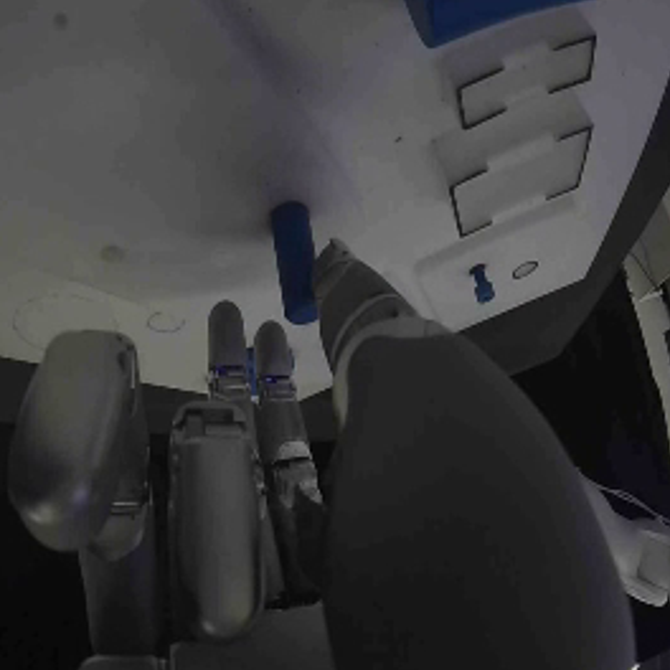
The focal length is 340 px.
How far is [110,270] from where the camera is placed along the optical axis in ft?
0.47

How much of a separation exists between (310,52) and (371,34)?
0.02m

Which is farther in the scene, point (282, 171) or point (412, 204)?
point (412, 204)

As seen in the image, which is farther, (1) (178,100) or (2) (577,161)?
(2) (577,161)

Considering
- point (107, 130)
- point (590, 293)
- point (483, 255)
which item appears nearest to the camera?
point (107, 130)

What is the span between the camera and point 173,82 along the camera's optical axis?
0.09 meters

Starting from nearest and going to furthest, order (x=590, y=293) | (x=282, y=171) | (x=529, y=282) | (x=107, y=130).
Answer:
(x=107, y=130)
(x=282, y=171)
(x=529, y=282)
(x=590, y=293)

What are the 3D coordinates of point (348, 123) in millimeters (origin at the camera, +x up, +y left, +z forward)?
(65, -5, 124)

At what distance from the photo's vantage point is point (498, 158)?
13.1cm

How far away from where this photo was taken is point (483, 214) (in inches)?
6.19

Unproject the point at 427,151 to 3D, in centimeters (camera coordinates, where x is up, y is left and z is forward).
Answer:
(6.7, -4.0, 14.4)

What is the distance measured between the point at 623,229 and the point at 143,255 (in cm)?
36.2

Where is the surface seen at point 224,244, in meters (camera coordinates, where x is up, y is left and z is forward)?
(0.036, 0.053, 0.160)

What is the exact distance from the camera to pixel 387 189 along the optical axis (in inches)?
6.28

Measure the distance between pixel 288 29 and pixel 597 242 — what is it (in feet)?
0.97

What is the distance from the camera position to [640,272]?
3.987ft

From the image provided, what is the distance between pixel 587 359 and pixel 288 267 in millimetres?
1433

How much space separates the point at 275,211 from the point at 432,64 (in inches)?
3.09

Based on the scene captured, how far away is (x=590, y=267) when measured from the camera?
30.1cm

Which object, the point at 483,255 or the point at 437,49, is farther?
the point at 483,255

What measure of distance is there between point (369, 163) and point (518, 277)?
0.18m

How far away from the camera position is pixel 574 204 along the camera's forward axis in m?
0.19

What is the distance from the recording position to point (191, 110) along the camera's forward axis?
0.10 meters
